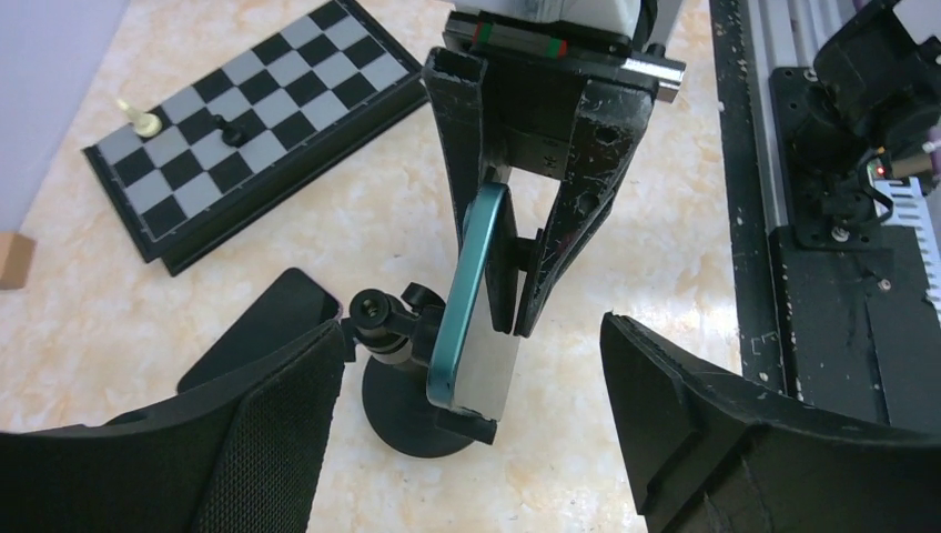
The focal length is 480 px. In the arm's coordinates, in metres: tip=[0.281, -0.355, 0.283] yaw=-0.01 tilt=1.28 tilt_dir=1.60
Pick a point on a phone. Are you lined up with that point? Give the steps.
Phone: pixel (472, 311)
Going straight down, the gripper lands at: (516, 417)
Offset right in the image ≈ 0.000 m
Offset up in the image ≈ 0.001 m
Image right, in the arm's axes = (cos(yaw), sin(yaw)) = (cos(-0.01), sin(-0.01)) = (1.000, -0.010)
Image up, in the arm's axes = (-sin(yaw), cos(yaw)) = (0.010, 1.000)
Move = offset right × image right + offset up × image up = 0.000 × (1.000, -0.010) + 0.001 × (0.010, 1.000) = (0.000, 0.001) m
Target = tip + move = (0.281, -0.355) + (0.000, 0.001) = (0.281, -0.354) m
Distance to move = √(0.000² + 0.001²) = 0.001 m
Lined up (within 0.02 m)? 0.001 < 0.02, so yes
